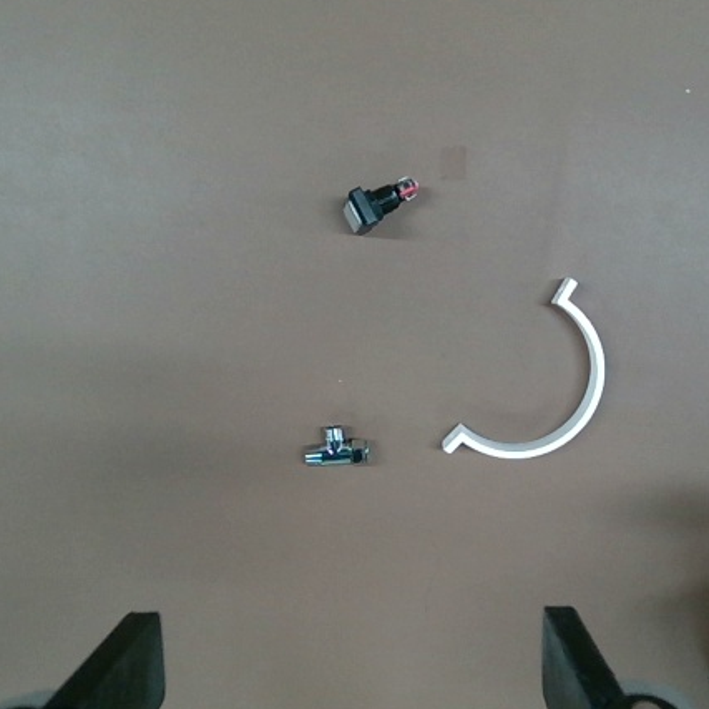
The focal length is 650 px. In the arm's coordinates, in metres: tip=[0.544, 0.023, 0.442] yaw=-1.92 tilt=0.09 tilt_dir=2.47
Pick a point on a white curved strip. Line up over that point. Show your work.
White curved strip: at (464, 435)
Going straight down, the gripper lands at: (399, 365)
Error right in the picture: about 0.059 m
Error up in the picture: about -0.066 m
Picture right, in the arm's axes = (cos(yaw), sin(yaw)) = (cos(-1.92), sin(-1.92)) = (-0.342, -0.940)
Picture up, in the arm's axes = (-sin(yaw), cos(yaw)) = (0.940, -0.342)
Move = error right * picture right + error up * picture up = 0.059 * (-0.342, -0.940) + (-0.066) * (0.940, -0.342) = (-0.082, -0.033) m
Goal = tip + move = (0.544, 0.023) + (-0.082, -0.033) = (0.462, -0.010) m
Length of the move = sqrt((-0.082)^2 + (-0.033)^2) = 0.088 m
Lined up to begin with (within 0.02 m)? 0.088 >= 0.02, so no
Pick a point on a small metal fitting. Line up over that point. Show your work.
Small metal fitting: at (334, 452)
Going straight down, the gripper lands at: (399, 365)
Error right in the picture: about -0.062 m
Error up in the picture: about -0.079 m
Picture right, in the arm's axes = (cos(yaw), sin(yaw)) = (cos(-1.92), sin(-1.92)) = (-0.342, -0.940)
Picture up, in the arm's axes = (-sin(yaw), cos(yaw)) = (0.940, -0.342)
Move = error right * picture right + error up * picture up = -0.062 * (-0.342, -0.940) + (-0.079) * (0.940, -0.342) = (-0.053, 0.085) m
Goal = tip + move = (0.544, 0.023) + (-0.053, 0.085) = (0.491, 0.108) m
Length of the move = sqrt((-0.053)^2 + 0.085^2) = 0.100 m
Lined up to begin with (within 0.02 m)? 0.100 >= 0.02, so no
